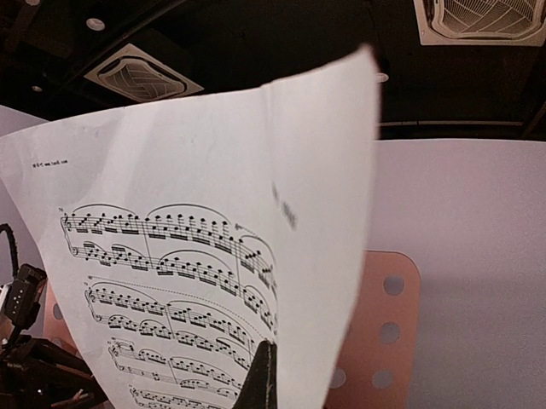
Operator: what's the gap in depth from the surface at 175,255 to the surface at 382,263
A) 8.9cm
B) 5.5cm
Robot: A)
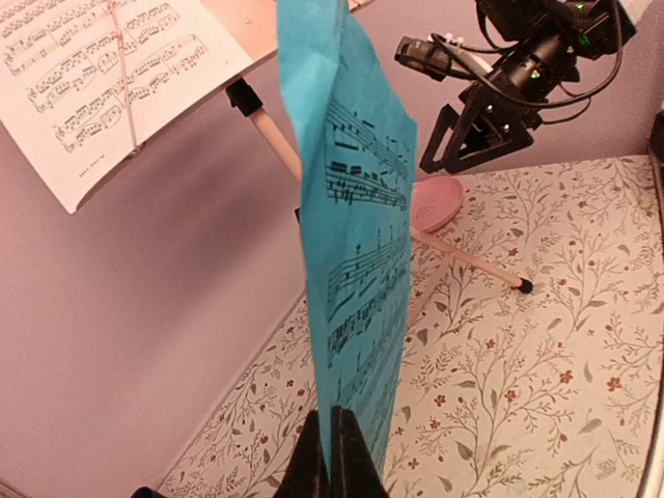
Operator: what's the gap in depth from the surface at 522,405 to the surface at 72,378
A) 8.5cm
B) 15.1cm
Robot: B)
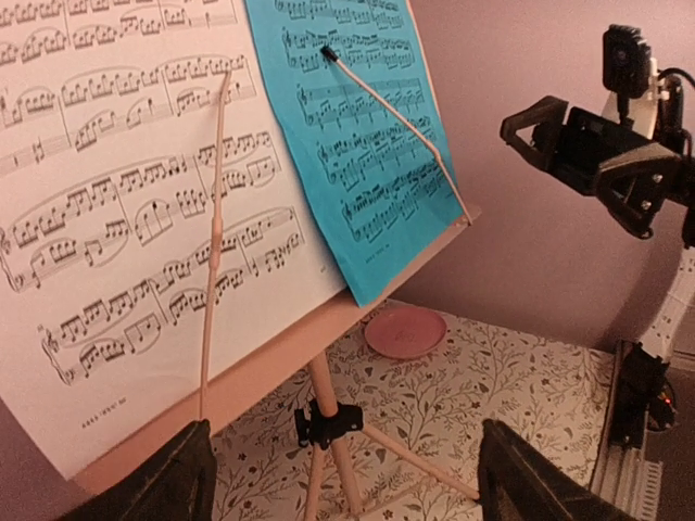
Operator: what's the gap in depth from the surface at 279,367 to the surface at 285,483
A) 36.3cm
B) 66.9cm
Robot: A)
